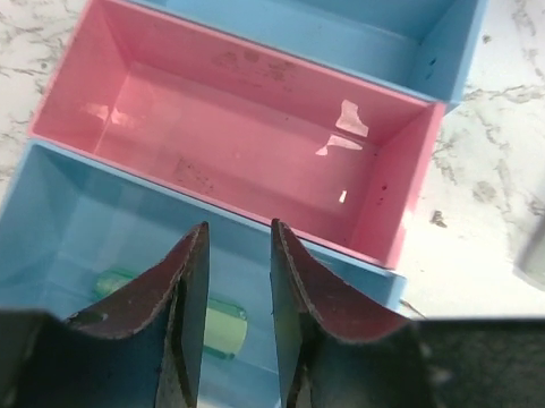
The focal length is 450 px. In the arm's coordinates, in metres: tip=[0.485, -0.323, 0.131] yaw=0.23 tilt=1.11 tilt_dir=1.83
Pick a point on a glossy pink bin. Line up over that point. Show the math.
Glossy pink bin: pixel (265, 134)
Going straight down, the gripper lands at: (253, 253)
Offset right in the picture ≈ 0.008 m
Offset up in the picture ≈ 0.069 m
Picture right, in the arm's axes = (cos(yaw), sin(yaw)) = (cos(0.23), sin(0.23)) = (0.974, 0.228)
Picture up, in the arm's axes = (-sin(yaw), cos(yaw)) = (-0.228, 0.974)
Move = offset right × picture right + offset up × picture up = 0.008 × (0.974, 0.228) + 0.069 × (-0.228, 0.974) = (-0.008, 0.069) m
Goal = tip + move = (0.485, -0.323) + (-0.008, 0.069) = (0.477, -0.254) m
Length of the move = √((-0.008)² + 0.069²) = 0.069 m
Lined up before the move (within 0.02 m)? 0.069 ≥ 0.02, so no
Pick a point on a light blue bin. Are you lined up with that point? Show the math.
Light blue bin: pixel (381, 7)
Going straight down, the gripper lands at: (253, 253)
Offset right in the picture ≈ 0.075 m
Offset up in the picture ≈ 0.136 m
Picture right, in the arm's axes = (cos(yaw), sin(yaw)) = (cos(0.23), sin(0.23)) = (0.974, 0.228)
Picture up, in the arm's axes = (-sin(yaw), cos(yaw)) = (-0.228, 0.974)
Move = offset right × picture right + offset up × picture up = 0.075 × (0.974, 0.228) + 0.136 × (-0.228, 0.974) = (0.042, 0.150) m
Goal = tip + move = (0.485, -0.323) + (0.042, 0.150) = (0.527, -0.173) m
Length of the move = √(0.042² + 0.150²) = 0.156 m
Lined up (within 0.02 m)? 0.156 ≥ 0.02, so no
